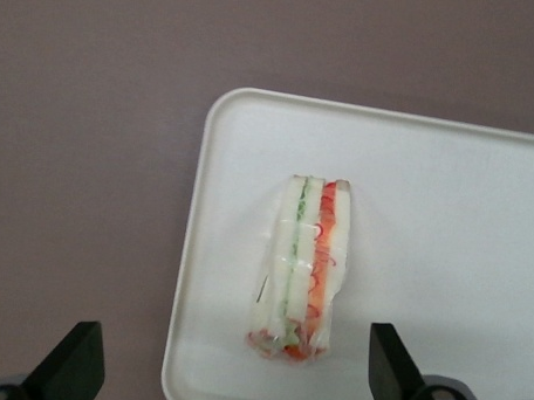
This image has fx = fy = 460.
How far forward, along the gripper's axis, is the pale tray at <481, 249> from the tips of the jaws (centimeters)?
Roughly 19.8 cm.

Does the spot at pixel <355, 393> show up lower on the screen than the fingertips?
Yes.

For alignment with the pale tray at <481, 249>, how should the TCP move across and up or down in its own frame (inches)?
7.1 in to the right, then 1.3 in down.

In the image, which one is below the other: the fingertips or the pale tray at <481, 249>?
The fingertips.

